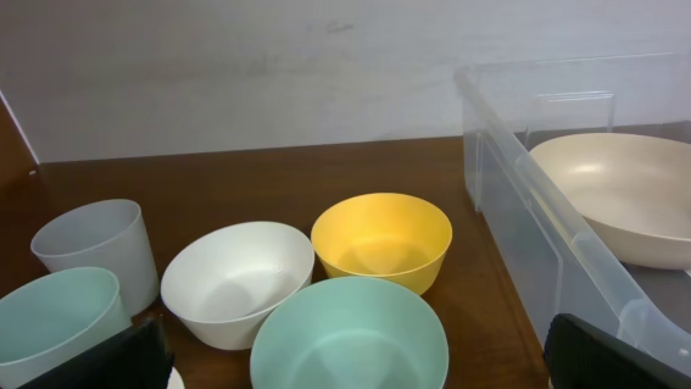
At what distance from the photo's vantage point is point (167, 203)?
1.674 feet

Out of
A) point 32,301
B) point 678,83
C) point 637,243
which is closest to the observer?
point 32,301

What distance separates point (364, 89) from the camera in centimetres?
58.1

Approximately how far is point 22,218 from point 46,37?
253mm

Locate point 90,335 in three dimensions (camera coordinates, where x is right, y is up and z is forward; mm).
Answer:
(-141, -79, 223)

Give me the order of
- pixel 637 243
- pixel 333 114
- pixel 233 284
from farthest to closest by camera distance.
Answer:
1. pixel 333 114
2. pixel 233 284
3. pixel 637 243

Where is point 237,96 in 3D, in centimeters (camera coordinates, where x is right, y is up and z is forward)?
(-16.0, 14.4, 59.3)

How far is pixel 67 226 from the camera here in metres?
0.334

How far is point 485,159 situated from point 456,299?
0.434 feet

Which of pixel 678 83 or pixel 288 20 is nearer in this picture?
pixel 678 83

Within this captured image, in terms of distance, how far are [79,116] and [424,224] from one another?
0.562 meters

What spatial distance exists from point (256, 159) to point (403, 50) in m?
0.266

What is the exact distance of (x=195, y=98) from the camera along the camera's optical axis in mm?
597

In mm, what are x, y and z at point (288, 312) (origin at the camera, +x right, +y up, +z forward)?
(-39, -81, 273)

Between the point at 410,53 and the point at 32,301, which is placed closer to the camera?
the point at 32,301

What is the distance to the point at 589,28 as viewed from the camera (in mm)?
526

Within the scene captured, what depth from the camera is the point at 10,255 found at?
44.4 cm

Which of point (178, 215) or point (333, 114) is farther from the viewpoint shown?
point (333, 114)

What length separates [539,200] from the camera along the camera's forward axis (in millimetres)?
217

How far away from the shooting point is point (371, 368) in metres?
0.271

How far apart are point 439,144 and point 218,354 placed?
42.2cm

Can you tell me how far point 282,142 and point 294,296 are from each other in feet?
1.274

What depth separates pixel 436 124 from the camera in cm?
60.5
